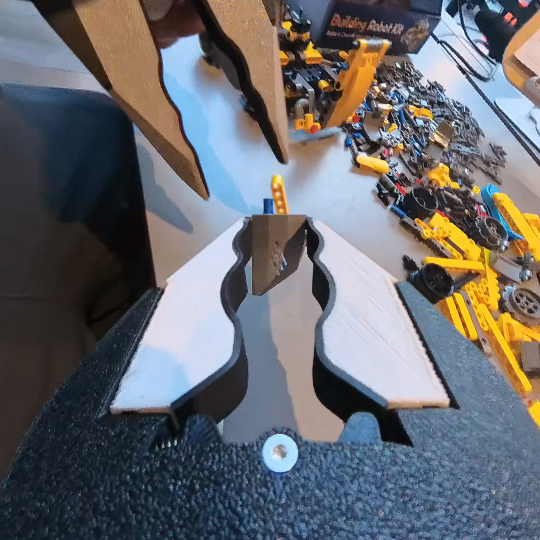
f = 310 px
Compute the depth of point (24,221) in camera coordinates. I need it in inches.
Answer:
approximately 10.2 inches
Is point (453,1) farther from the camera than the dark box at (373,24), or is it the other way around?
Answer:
point (453,1)
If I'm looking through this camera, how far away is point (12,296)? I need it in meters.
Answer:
approximately 0.235 meters
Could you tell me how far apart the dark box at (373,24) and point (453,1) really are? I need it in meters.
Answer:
approximately 2.476 meters
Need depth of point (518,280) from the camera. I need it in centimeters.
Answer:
approximately 28.5 centimeters
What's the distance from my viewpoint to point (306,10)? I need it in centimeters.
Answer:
approximately 39.4 centimeters
